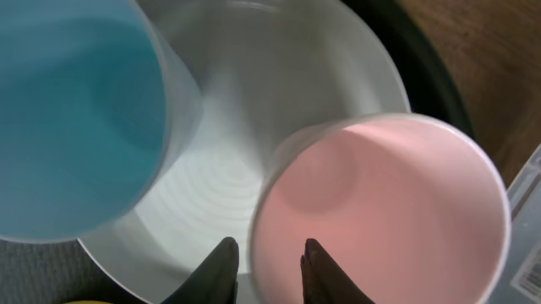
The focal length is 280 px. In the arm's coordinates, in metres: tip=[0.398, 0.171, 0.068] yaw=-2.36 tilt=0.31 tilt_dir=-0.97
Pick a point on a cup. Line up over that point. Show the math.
Cup: at (100, 108)
Going straight down, the gripper lands at: (267, 251)
Offset right in the picture ≈ -0.083 m
Offset up in the picture ≈ 0.050 m
Picture right, in the arm's axes = (cos(yaw), sin(yaw)) = (cos(-2.36), sin(-2.36)) = (-0.710, -0.704)
Picture up, in the arm's axes = (-sin(yaw), cos(yaw)) = (0.704, -0.710)
Move = offset right × picture right + offset up × picture up = -0.083 × (-0.710, -0.704) + 0.050 × (0.704, -0.710) = (0.094, 0.023) m
Goal = tip + move = (0.398, 0.171) + (0.094, 0.023) = (0.492, 0.194) m
Distance to move = √(0.094² + 0.023²) = 0.097 m
Lined up to begin with (within 0.02 m)? 0.097 ≥ 0.02, so no
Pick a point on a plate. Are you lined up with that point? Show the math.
Plate: at (288, 62)
Going straight down, the gripper lands at: (267, 251)
Offset right in the picture ≈ 0.015 m
Offset up in the picture ≈ 0.077 m
Picture right, in the arm's axes = (cos(yaw), sin(yaw)) = (cos(-2.36), sin(-2.36)) = (-0.710, -0.704)
Picture up, in the arm's axes = (-sin(yaw), cos(yaw)) = (0.704, -0.710)
Move = offset right × picture right + offset up × picture up = 0.015 × (-0.710, -0.704) + 0.077 × (0.704, -0.710) = (0.044, -0.065) m
Goal = tip + move = (0.398, 0.171) + (0.044, -0.065) = (0.442, 0.106) m
Distance to move = √(0.044² + (-0.065)²) = 0.078 m
Lined up (within 0.02 m)? 0.078 ≥ 0.02, so no
